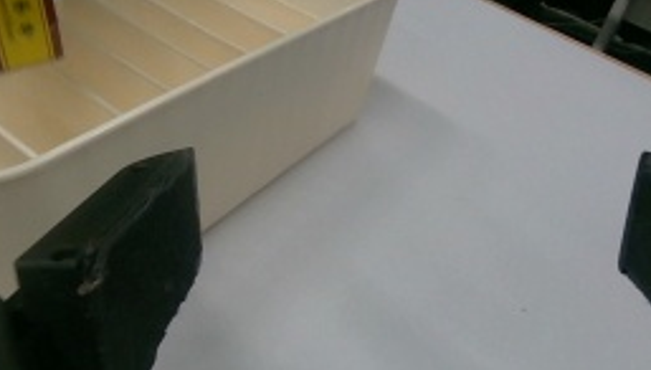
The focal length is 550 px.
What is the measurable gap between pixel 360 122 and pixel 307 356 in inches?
6.20

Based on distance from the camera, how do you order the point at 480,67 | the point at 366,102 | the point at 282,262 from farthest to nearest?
1. the point at 480,67
2. the point at 366,102
3. the point at 282,262

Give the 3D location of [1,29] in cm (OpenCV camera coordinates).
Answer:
(-9.7, -4.7, 16.8)

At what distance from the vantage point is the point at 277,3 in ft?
0.950

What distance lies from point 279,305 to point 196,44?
12.7 cm

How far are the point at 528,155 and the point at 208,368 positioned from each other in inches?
8.96

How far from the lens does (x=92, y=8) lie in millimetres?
269

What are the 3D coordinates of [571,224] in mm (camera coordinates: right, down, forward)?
(134, 21, 295)

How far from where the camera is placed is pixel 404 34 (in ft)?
1.399

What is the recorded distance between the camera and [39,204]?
5.84 inches

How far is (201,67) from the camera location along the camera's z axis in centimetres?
24.7

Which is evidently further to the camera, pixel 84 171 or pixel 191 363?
pixel 191 363

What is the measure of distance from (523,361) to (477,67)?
243mm

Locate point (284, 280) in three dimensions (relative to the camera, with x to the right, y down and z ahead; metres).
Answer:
(-0.017, 0.041, 0.241)

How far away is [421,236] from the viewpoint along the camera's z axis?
0.891 ft

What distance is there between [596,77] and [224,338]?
14.30 inches

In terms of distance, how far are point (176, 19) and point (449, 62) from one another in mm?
217

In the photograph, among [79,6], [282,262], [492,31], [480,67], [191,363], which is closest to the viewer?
[191,363]

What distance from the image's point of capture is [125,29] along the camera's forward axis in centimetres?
26.1

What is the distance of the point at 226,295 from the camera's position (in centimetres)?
23.1

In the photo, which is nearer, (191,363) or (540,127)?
(191,363)

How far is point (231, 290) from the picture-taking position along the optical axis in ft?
0.765

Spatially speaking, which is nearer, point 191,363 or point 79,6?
point 191,363
